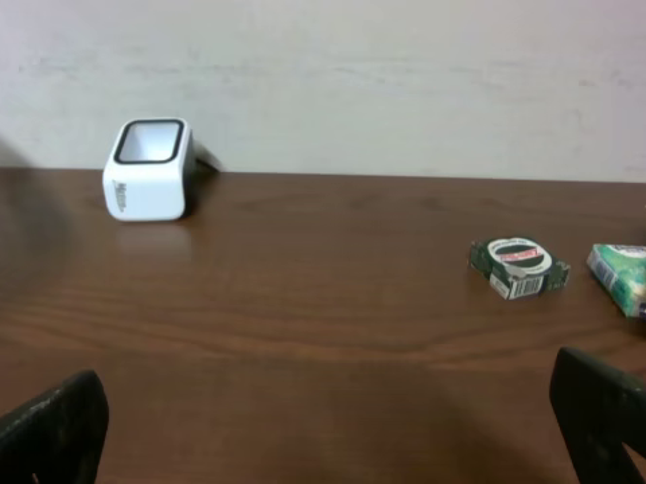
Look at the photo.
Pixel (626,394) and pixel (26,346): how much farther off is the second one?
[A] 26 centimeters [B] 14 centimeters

A

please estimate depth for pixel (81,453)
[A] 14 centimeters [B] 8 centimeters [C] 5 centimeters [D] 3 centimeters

B

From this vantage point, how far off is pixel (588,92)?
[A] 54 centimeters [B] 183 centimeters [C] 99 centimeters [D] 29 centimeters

A

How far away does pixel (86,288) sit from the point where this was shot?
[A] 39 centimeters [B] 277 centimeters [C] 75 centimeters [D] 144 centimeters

A

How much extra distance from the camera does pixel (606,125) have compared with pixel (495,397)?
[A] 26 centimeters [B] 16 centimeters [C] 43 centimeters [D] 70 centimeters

A

